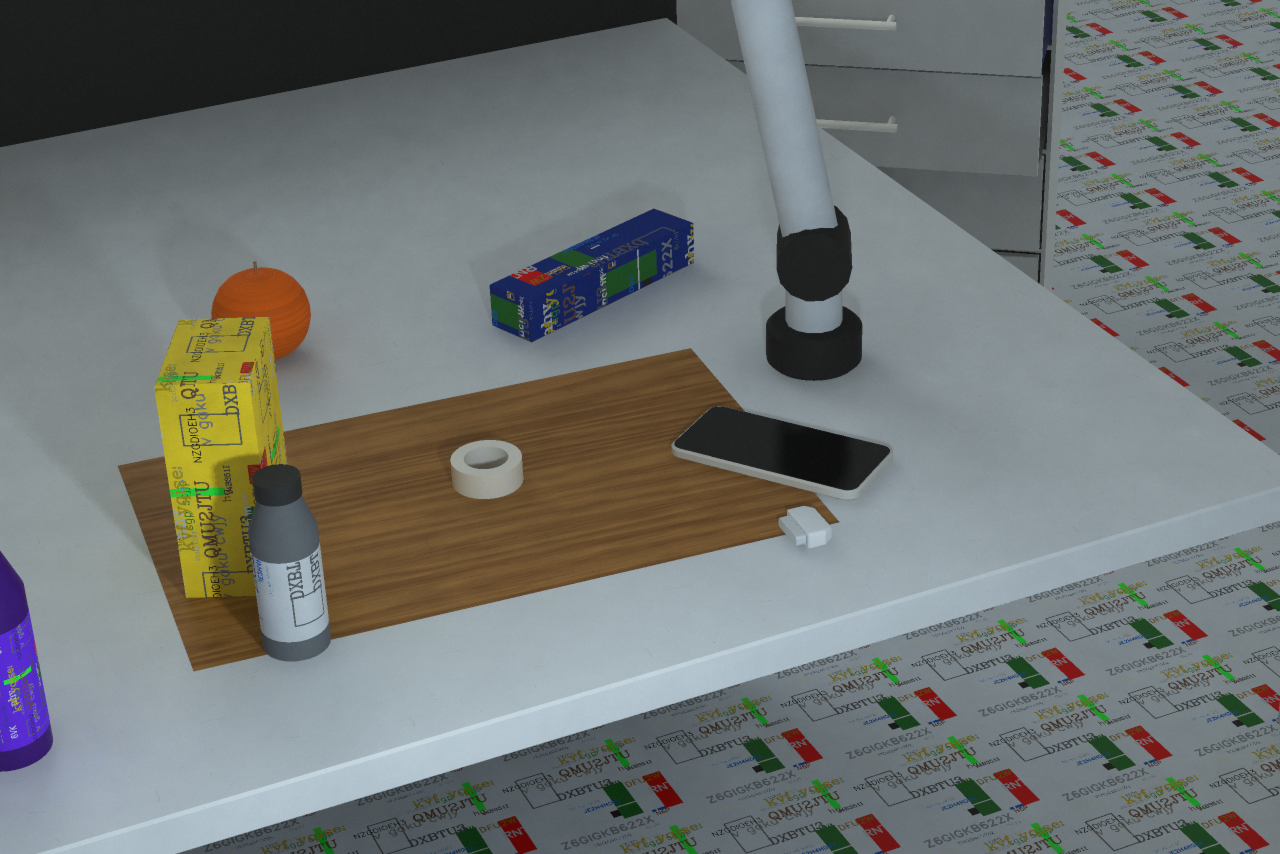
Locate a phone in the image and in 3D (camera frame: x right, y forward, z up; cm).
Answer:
[783,452], at (10.3, 176.9, -1.8)

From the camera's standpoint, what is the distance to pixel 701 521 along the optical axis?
170.7cm

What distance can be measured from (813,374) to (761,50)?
0.850 feet

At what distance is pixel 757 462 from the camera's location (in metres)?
1.758

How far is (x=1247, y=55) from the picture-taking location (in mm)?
4681

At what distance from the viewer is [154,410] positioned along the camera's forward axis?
6.152 ft

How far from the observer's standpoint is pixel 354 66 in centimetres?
245.7

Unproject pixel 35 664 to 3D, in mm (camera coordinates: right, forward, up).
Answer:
(-363, 1475, -143)

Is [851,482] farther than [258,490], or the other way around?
[851,482]

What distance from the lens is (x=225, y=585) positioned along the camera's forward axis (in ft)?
5.379

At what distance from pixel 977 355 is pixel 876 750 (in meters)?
1.027

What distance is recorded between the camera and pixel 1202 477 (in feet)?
5.694

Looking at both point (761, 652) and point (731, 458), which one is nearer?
point (761, 652)

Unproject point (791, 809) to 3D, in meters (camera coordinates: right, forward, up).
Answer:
(0.170, 2.750, -0.428)

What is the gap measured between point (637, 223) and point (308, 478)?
41.6cm

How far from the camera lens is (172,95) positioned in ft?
7.838

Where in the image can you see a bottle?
(287, 567)

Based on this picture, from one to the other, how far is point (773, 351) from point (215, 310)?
435mm

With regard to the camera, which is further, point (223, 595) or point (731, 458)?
point (731, 458)
